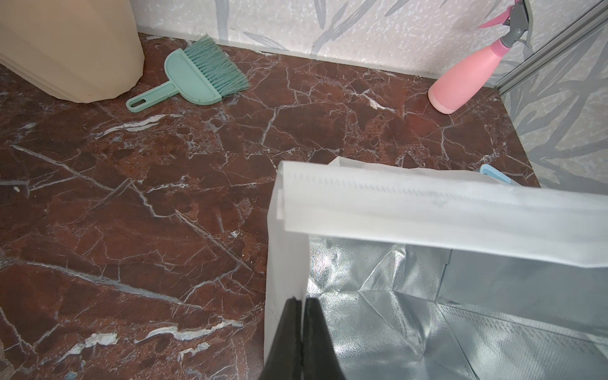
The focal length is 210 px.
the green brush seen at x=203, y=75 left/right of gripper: Left
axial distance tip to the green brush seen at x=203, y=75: 0.371 m
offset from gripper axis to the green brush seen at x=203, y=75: Left: 0.180 m, then up: 0.085 m
